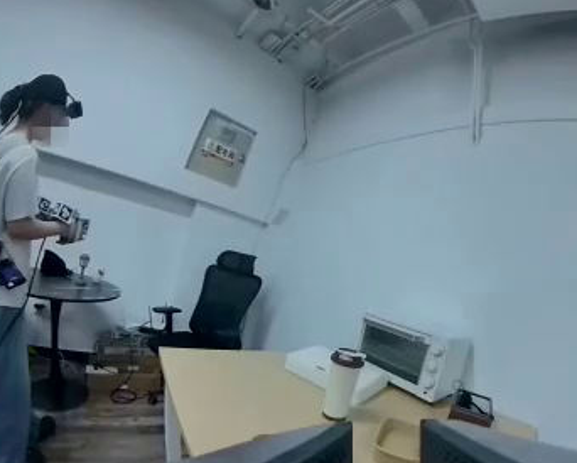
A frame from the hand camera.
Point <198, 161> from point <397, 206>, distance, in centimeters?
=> Approximately 172.8cm.
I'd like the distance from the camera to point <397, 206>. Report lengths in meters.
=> Maybe 1.418m.
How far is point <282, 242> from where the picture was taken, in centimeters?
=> Estimated at 244.2cm.
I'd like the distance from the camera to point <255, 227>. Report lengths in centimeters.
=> Its depth is about 258.0cm.
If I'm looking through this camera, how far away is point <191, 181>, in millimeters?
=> About 2295mm from the camera.
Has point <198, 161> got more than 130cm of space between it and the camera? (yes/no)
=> Yes
